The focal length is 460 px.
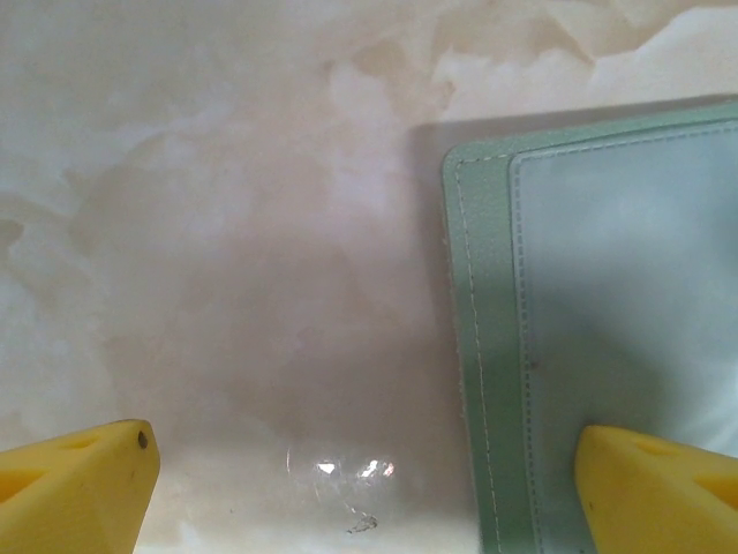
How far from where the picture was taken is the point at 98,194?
0.102m

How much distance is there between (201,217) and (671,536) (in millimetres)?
102

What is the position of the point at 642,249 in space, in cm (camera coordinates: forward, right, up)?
(8.7, 5.5, 0.6)

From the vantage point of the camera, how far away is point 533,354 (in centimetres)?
9.3

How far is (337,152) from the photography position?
0.095 meters

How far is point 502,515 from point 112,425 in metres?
0.083

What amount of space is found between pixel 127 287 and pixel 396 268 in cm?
6.2

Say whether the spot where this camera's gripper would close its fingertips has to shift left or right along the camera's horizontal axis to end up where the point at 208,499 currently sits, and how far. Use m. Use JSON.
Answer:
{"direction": "left", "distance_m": 0.038}

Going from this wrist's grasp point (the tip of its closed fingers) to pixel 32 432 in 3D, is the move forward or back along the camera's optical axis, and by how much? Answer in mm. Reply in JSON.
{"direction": "forward", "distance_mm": 19}

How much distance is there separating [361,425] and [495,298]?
0.041m

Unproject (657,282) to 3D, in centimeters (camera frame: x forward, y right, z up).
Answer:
(8.8, 5.8, 0.0)

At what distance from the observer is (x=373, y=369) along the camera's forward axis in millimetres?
100

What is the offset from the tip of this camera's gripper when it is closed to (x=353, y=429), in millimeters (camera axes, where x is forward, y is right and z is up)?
(9, -3, 1)

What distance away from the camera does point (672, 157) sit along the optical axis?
8.5 centimetres

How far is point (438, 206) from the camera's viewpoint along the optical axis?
94 mm

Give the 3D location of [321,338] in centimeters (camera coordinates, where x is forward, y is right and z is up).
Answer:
(10.0, -0.9, -1.3)

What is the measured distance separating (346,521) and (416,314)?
0.052m

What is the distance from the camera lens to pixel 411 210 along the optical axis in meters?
0.095

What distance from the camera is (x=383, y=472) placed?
10.3cm

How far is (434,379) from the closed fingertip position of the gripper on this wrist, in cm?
2.0

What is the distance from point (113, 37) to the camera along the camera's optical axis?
0.097 m

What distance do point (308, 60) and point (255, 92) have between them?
0.043ft
